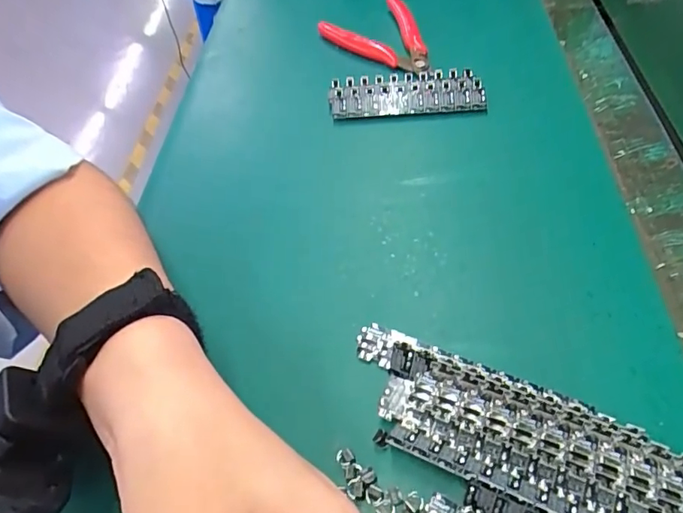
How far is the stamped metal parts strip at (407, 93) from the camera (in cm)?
36.4
